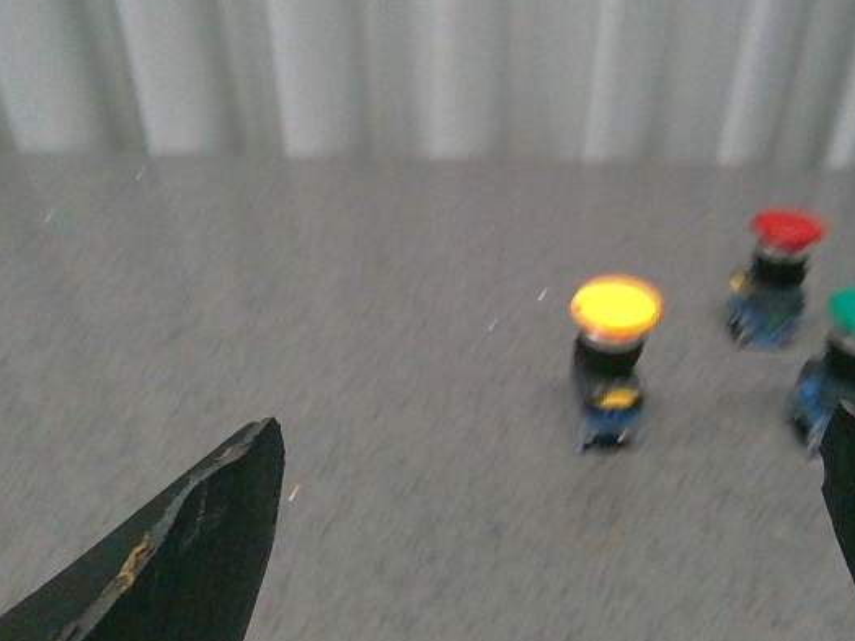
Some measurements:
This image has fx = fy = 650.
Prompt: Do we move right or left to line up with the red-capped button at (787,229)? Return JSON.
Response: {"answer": "right"}

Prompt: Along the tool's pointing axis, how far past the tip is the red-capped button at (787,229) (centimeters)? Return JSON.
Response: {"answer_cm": 25.0}

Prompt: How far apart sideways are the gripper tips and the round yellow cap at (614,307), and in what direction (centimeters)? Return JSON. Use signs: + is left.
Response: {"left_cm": -5.0}

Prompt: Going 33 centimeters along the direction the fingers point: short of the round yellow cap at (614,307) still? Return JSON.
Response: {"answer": false}

